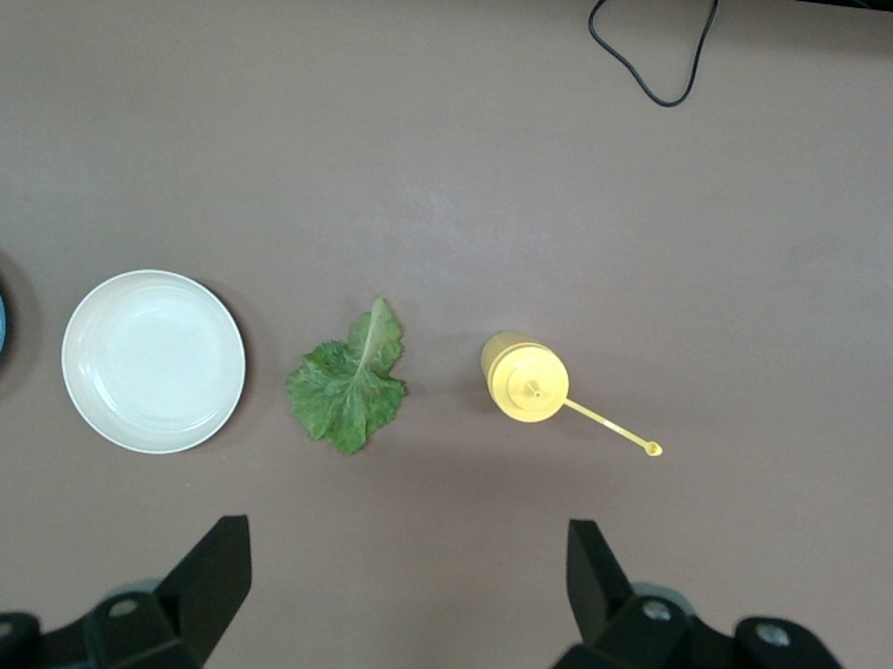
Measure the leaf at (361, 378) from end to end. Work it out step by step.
Actual size ≈ 14.0 cm
Endpoints: (303, 425), (402, 346)
Apparent size = √((402 - 303)² + (425 - 346)²) = 127 px
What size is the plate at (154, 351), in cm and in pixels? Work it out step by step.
Actual size ≈ 19.6 cm
Endpoints: (62, 362), (244, 362)
Apparent size = 244 - 62 = 182 px
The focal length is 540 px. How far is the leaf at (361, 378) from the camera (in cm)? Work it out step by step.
Distance = focal length × actual size / apparent size = 540 × 14.0 / 127 = 59.5 cm
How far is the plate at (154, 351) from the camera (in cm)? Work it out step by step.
Distance = focal length × actual size / apparent size = 540 × 19.6 / 182 = 58.2 cm
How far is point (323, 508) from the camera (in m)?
0.61
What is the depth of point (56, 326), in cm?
59.7
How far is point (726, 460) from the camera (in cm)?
60.0
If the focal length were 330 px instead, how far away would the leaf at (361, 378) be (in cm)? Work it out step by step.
Distance = focal length × actual size / apparent size = 330 × 14.0 / 127 = 36.4 cm
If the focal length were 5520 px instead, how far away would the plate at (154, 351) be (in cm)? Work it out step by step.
Distance = focal length × actual size / apparent size = 5520 × 19.6 / 182 = 594.5 cm
